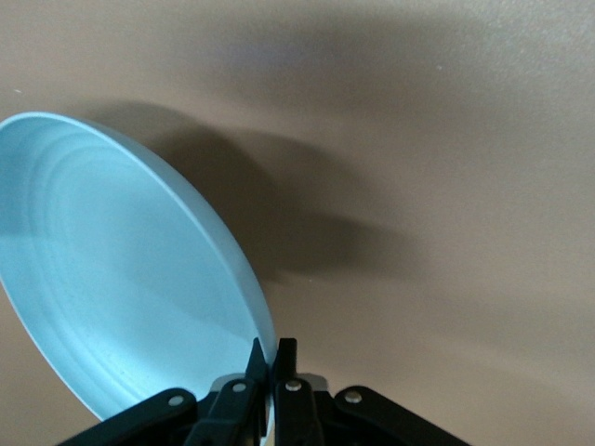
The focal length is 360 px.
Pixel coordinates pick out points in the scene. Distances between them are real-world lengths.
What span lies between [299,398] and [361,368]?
0.499 ft

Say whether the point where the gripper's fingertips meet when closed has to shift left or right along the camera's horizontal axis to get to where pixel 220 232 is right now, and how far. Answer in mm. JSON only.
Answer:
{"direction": "left", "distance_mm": 20}

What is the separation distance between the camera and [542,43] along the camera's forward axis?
0.144m

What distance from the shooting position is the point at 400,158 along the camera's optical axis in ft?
0.588

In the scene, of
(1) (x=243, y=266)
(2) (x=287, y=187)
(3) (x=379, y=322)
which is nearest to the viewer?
(1) (x=243, y=266)

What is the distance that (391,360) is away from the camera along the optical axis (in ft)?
0.781

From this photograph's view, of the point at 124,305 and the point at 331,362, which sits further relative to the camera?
the point at 331,362

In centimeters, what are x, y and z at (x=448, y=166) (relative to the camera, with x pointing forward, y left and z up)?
(17.5, -7.2, 2.8)

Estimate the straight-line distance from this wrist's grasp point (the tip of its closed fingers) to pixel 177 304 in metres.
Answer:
0.065

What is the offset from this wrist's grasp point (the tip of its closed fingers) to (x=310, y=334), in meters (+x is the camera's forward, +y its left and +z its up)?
(0.083, -0.018, -0.016)

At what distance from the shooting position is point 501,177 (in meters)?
0.170

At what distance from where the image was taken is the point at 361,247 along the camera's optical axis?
0.679 ft

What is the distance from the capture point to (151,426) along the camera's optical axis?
0.097 meters

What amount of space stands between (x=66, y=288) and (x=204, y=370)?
0.100 metres

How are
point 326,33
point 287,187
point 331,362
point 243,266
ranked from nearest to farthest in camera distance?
point 243,266
point 326,33
point 287,187
point 331,362

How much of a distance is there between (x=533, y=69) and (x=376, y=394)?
5.64 inches

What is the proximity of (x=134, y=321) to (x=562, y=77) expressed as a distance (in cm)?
24.6

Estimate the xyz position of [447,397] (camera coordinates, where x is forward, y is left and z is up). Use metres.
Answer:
(0.239, -0.099, -0.116)

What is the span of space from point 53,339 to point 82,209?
0.315 feet

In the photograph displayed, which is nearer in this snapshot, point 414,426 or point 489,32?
point 414,426

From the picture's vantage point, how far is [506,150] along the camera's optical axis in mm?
164

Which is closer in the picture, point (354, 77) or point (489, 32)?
point (489, 32)

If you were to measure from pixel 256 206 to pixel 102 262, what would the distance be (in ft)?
0.301

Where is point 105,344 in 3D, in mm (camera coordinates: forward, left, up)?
(223, 122, -75)

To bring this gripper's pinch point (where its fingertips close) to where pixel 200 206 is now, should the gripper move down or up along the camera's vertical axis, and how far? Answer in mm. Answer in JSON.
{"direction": "up", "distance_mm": 67}

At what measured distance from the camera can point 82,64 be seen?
0.205 metres

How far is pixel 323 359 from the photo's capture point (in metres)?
0.254
